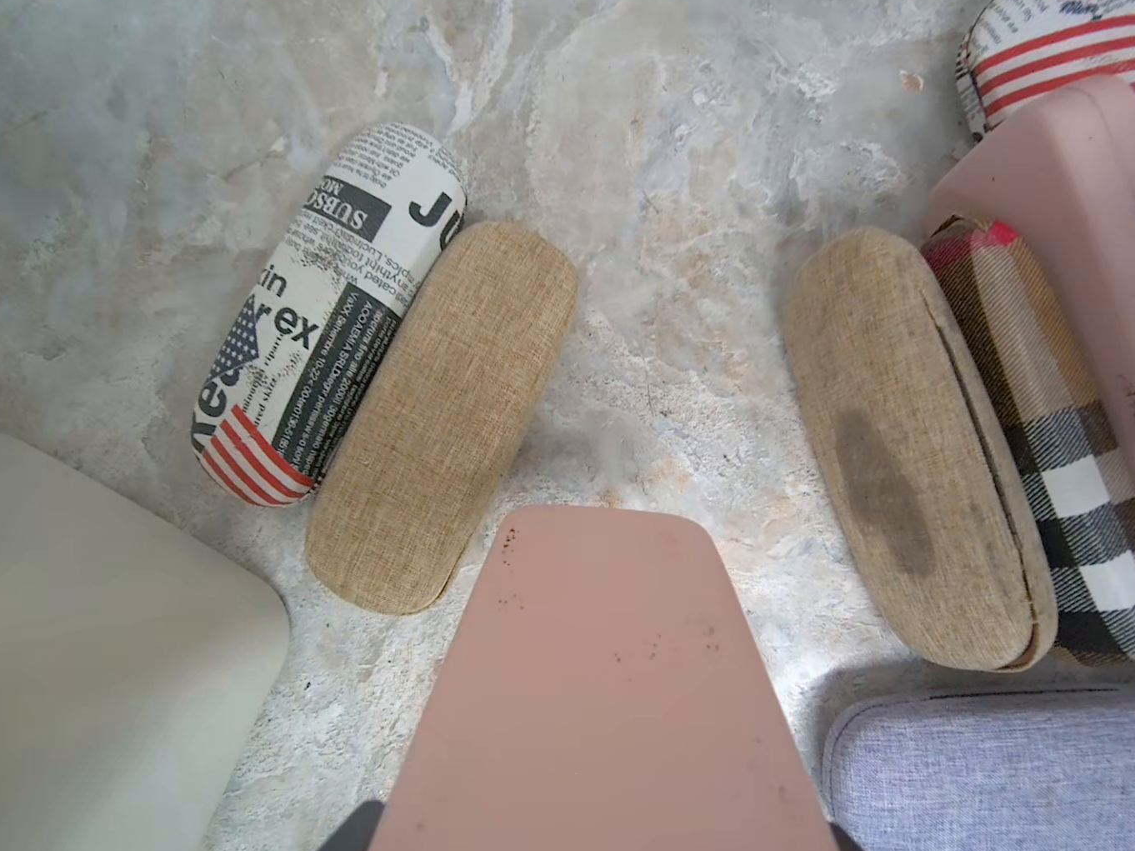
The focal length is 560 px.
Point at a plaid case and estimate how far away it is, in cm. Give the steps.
Pixel: (988, 272)
Edge pixels: (978, 224), (1126, 659)
Span in the image = √((1126 - 978)² + (659 - 224)²) = 459 px
True span ≈ 15.2 cm
Distance = focal length · true span / span in the image = 560 · 15.2 / 459 = 18.5 cm
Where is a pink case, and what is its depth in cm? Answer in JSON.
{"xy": [1061, 174], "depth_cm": 18.6}
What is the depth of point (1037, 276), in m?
0.194
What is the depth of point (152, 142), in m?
0.254
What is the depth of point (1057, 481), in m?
0.191
